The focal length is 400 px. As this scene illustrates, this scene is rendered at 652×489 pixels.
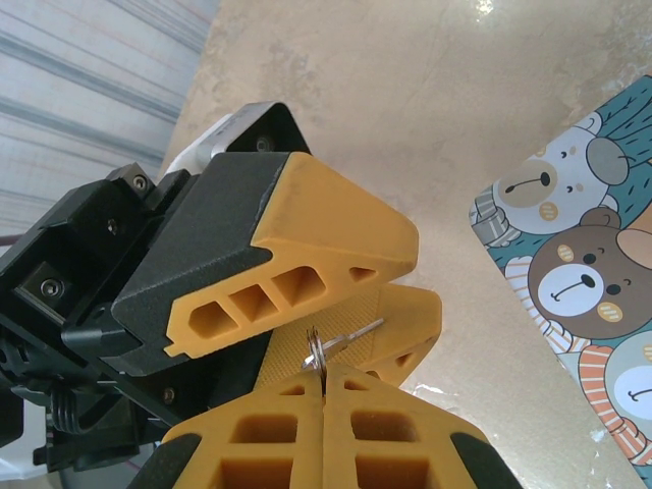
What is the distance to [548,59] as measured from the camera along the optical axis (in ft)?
0.880

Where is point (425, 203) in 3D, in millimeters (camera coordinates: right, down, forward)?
(79, -30, 311)

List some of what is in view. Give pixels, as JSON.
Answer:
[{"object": "small silvery key", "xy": [318, 351]}]

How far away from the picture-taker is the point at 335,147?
0.379 metres

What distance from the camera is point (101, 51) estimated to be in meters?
0.543

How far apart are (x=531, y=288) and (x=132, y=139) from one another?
60.4cm

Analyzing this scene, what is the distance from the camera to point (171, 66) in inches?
24.01

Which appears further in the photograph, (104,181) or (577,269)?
(577,269)

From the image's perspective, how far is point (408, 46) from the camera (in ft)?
1.126

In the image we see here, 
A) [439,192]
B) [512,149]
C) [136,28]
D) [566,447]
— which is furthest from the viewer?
[136,28]

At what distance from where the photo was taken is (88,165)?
1.922 feet

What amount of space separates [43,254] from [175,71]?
599 millimetres

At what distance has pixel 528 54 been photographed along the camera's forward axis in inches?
10.93

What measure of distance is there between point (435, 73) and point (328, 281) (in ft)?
0.941

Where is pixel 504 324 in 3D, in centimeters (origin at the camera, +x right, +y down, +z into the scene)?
(11.9, 5.4, 26.2)

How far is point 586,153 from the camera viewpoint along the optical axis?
0.182 m

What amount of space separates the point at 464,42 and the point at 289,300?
0.981 ft

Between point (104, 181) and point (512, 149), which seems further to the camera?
point (512, 149)
